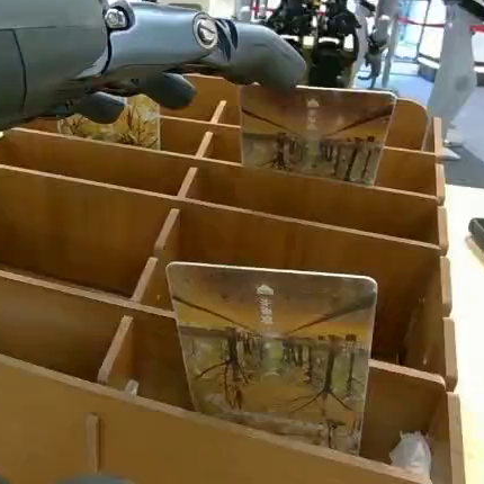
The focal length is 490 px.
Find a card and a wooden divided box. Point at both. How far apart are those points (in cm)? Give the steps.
Card: pixel (274, 325), depth ≈ 12.7 cm
Wooden divided box: pixel (9, 321), depth ≈ 17.7 cm
Difference across the image ≈ 8.6 cm
Depth difference = 17.7 - 12.7 = 5.0 cm
Distance = sqrt(difference across the image^2 + depth difference^2) = sqrt(8.6^2 + 5.0^2) = 9.9 cm
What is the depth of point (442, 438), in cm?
12.8
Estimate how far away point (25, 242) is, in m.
0.219
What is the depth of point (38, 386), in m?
0.146
